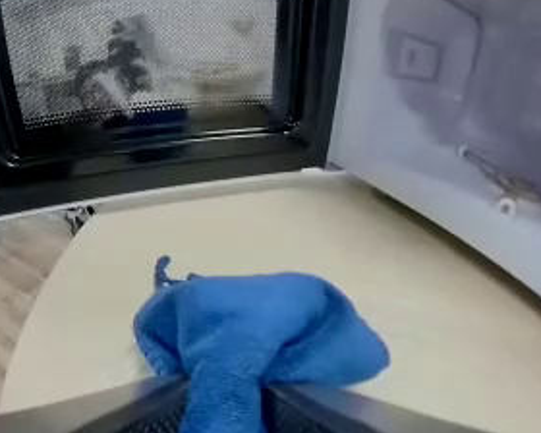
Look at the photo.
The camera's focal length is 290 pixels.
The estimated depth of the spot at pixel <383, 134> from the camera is 30.8 cm.
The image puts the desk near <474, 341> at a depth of 15.3 cm.
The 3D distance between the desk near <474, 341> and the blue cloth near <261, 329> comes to 14.1 cm.
